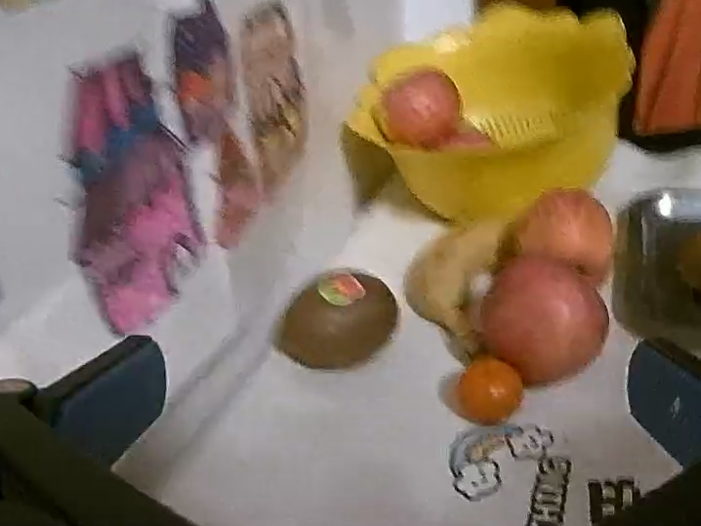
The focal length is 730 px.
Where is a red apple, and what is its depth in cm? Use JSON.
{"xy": [423, 103], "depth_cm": 52.0}
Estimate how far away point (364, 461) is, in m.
0.315
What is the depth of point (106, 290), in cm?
26.6
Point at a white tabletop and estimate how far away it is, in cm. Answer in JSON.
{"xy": [352, 458], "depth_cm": 31.6}
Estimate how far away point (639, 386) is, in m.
0.129
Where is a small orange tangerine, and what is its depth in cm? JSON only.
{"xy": [489, 389], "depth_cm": 33.2}
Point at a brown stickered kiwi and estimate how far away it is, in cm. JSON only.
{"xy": [338, 321], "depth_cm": 36.2}
